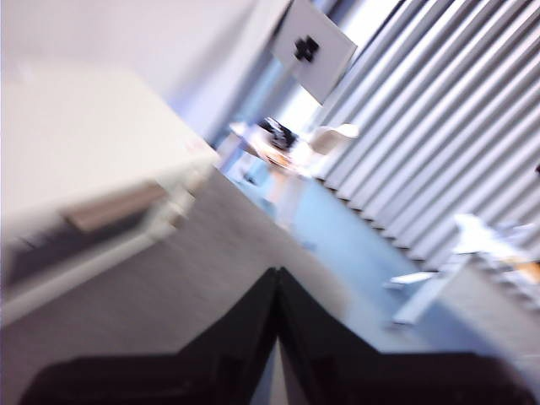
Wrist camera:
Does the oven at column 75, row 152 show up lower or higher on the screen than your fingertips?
higher
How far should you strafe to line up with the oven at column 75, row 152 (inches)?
left 8.5 in
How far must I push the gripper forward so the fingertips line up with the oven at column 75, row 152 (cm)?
about 30.1 cm
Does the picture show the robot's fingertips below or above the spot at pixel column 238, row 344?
above
